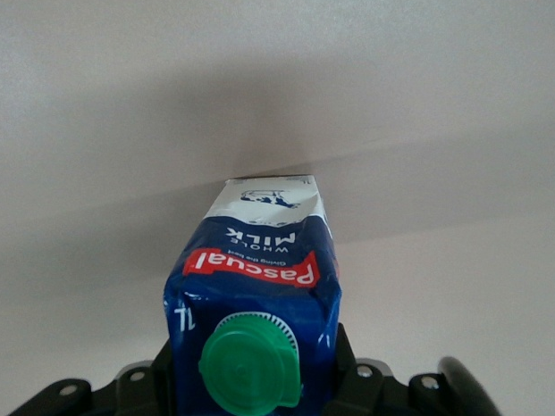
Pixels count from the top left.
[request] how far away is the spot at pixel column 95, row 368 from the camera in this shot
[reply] 16.2in
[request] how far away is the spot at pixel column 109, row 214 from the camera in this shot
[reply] 12.6in
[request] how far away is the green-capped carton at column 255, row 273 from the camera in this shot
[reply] 4.7in
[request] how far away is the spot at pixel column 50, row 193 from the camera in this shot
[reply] 12.3in
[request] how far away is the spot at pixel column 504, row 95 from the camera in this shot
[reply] 10.4in
